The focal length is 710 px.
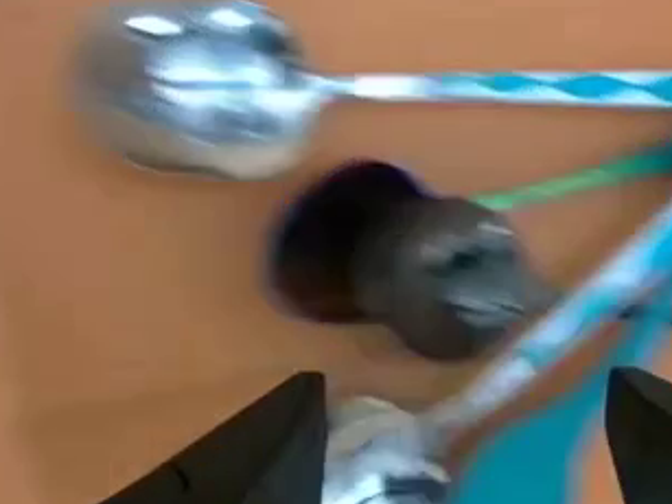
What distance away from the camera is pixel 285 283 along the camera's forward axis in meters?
0.16

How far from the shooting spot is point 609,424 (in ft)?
0.34

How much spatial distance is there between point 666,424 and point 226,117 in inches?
3.68

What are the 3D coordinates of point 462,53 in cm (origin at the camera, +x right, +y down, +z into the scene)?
(3.1, -4.8, 17.0)

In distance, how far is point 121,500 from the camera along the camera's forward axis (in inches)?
2.68

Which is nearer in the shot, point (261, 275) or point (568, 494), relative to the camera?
point (261, 275)

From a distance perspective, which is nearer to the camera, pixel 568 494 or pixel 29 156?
pixel 29 156

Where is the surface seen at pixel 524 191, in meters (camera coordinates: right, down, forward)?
(0.048, -0.015, 0.179)

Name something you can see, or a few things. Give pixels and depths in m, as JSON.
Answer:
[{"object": "teal-and-white handle", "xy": [622, 283], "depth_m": 0.182}]

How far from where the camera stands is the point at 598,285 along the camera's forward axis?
182mm

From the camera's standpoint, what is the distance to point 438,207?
156 mm

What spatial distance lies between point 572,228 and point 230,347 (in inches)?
3.69

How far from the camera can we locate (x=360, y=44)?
0.533 ft

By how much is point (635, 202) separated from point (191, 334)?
123mm

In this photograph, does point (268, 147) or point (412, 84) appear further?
point (412, 84)

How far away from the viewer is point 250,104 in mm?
137

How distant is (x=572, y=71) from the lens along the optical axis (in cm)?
18.1

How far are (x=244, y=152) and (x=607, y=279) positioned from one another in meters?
0.10
